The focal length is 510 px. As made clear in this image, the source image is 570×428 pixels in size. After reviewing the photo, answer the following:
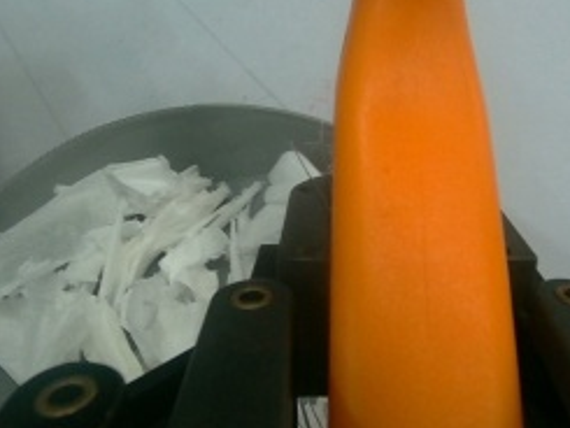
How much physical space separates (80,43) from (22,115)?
5.5 cm

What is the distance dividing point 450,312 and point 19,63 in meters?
0.301

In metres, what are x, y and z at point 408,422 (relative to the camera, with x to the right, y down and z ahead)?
(0.016, 0.026, 0.064)

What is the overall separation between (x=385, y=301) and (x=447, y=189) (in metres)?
0.019

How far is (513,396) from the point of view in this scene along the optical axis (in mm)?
66

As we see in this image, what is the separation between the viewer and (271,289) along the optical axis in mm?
78

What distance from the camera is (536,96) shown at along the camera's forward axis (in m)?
0.221

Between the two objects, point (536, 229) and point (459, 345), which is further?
point (536, 229)

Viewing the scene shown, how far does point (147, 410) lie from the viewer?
0.068 meters

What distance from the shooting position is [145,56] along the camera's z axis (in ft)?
0.919

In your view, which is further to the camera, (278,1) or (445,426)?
(278,1)

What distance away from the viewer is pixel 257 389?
0.188 feet

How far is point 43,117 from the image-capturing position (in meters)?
0.268

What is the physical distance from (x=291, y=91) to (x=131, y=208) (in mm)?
94

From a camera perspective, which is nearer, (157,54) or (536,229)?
(536,229)

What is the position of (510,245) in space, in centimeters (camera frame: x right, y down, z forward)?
(3.8, 0.5, 8.2)

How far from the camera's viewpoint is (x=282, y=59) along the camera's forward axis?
260 mm

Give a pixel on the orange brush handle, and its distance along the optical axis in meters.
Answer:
[422, 259], 0.070 meters
